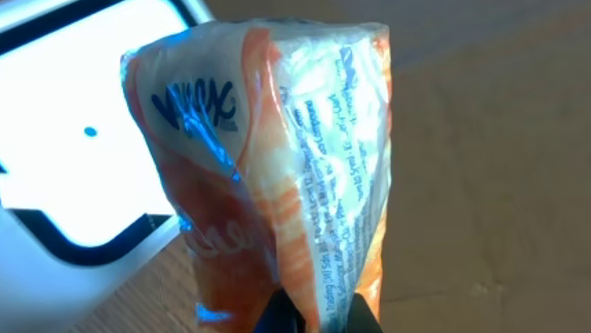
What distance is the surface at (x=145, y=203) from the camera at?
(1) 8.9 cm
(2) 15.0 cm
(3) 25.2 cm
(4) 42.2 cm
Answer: (2)
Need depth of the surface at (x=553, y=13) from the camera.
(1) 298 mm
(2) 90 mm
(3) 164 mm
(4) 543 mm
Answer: (3)
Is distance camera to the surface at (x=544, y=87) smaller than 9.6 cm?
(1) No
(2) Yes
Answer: (1)
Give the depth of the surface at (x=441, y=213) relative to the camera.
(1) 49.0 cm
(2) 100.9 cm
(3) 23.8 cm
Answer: (3)
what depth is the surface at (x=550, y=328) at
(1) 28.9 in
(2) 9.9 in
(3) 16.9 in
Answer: (2)
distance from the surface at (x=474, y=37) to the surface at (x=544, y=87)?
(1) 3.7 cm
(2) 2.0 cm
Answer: (1)
